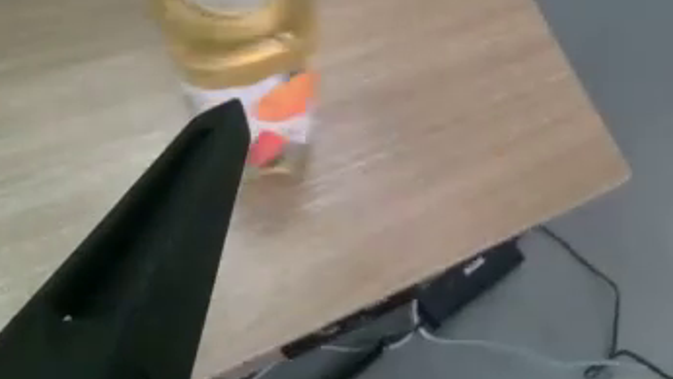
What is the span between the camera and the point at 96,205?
0.348 metres

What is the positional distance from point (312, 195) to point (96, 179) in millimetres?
111

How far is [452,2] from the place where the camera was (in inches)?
16.03

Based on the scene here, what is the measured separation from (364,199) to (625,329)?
33.68 inches

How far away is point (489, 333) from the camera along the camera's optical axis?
1.038 metres

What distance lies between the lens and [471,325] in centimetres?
103.9

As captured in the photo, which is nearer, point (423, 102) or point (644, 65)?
point (423, 102)

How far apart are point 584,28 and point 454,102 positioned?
92.2cm

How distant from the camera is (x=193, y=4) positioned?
22.6cm

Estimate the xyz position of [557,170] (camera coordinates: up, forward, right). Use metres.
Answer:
(0.012, 0.388, 0.143)

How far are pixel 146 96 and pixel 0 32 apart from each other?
0.081m

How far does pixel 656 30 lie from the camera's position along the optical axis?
119.4cm

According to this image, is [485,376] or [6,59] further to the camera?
[485,376]

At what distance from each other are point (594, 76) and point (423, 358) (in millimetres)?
620

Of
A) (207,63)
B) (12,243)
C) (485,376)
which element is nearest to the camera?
(207,63)

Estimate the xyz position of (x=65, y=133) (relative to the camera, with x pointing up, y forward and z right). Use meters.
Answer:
(0.030, 0.354, -0.138)

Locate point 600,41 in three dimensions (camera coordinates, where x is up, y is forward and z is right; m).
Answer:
(0.293, 1.167, 0.523)

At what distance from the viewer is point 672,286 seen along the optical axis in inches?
41.85

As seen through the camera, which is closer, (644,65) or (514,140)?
(514,140)

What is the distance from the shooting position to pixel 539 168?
0.386 metres

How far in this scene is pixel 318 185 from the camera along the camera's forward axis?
369 millimetres

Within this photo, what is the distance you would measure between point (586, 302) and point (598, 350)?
0.084 metres

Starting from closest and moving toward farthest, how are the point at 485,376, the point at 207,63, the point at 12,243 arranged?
the point at 207,63 → the point at 12,243 → the point at 485,376
